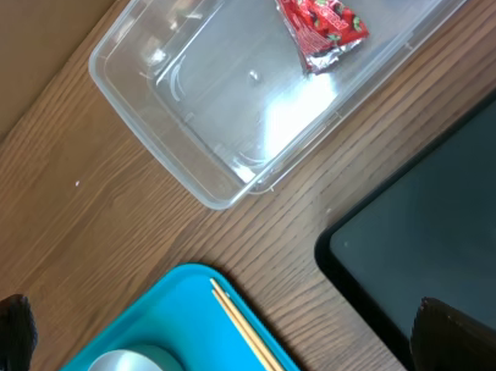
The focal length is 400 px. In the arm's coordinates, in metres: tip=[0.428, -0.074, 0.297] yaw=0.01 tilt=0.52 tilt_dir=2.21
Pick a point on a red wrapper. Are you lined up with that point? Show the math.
Red wrapper: pixel (326, 27)
Spot straight below the gripper: (323, 203)
Gap right in the image ≈ 0.004 m
Gap up in the image ≈ 0.166 m
Image right, in the arm's axes = (cos(yaw), sin(yaw)) = (cos(0.01), sin(0.01)) = (1.000, 0.010)
Image up, in the arm's axes = (-sin(yaw), cos(yaw)) = (-0.010, 1.000)
Move = gap right × image right + gap up × image up = 0.004 × (1.000, 0.010) + 0.166 × (-0.010, 1.000) = (0.002, 0.166) m
Target = tip + move = (0.428, -0.074) + (0.002, 0.166) = (0.430, 0.092) m
Length of the move = √(0.002² + 0.166²) = 0.166 m
Lined up (within 0.02 m)? 0.166 ≥ 0.02, so no
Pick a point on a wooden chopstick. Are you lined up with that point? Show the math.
Wooden chopstick: pixel (269, 363)
Spot straight below the gripper: (323, 203)
Gap right in the image ≈ -0.050 m
Gap up in the image ≈ -0.166 m
Image right, in the arm's axes = (cos(yaw), sin(yaw)) = (cos(0.01), sin(0.01)) = (1.000, 0.010)
Image up, in the arm's axes = (-sin(yaw), cos(yaw)) = (-0.010, 1.000)
Move = gap right × image right + gap up × image up = -0.050 × (1.000, 0.010) + (-0.166) × (-0.010, 1.000) = (-0.048, -0.167) m
Target = tip + move = (0.428, -0.074) + (-0.048, -0.167) = (0.380, -0.241) m
Length of the move = √((-0.048)² + (-0.167)²) = 0.174 m
Lined up (within 0.02 m)? 0.174 ≥ 0.02, so no
